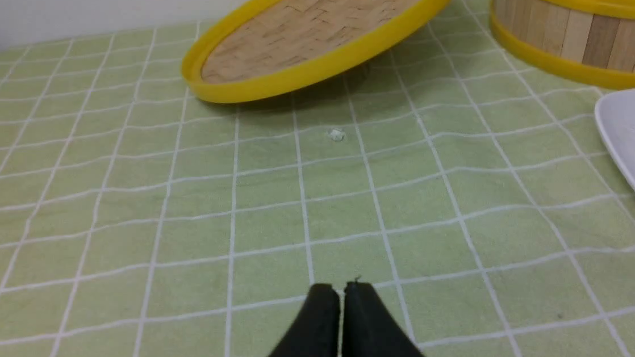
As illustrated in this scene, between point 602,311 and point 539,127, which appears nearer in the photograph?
point 602,311

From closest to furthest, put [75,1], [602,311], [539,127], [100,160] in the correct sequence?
[602,311], [539,127], [100,160], [75,1]

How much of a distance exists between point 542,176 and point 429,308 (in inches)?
5.11

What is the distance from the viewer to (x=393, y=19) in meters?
0.35

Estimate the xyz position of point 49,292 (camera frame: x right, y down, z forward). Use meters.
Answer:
(-0.160, 0.068, 0.309)

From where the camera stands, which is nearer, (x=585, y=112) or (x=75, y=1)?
(x=585, y=112)

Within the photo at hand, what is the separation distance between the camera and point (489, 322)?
258mm

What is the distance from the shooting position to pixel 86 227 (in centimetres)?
34.8

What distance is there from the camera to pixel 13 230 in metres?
0.35

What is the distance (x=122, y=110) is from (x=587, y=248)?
379 mm

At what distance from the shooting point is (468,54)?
1.513 feet

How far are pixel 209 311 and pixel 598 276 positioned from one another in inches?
8.31

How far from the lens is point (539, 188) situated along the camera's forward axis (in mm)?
326

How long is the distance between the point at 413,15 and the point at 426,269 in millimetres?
180

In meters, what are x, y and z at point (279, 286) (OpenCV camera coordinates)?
(-0.022, 0.062, 0.291)

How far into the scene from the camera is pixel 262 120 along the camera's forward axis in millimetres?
422

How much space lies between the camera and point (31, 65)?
1.803 feet

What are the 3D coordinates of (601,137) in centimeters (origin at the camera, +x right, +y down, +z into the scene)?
(19.4, -2.8, 35.0)

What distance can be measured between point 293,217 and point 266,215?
19 millimetres

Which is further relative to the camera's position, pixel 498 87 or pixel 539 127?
pixel 498 87

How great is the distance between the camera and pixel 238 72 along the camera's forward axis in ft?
1.50

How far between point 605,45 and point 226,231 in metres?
0.31

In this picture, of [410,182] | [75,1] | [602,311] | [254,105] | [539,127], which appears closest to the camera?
[602,311]
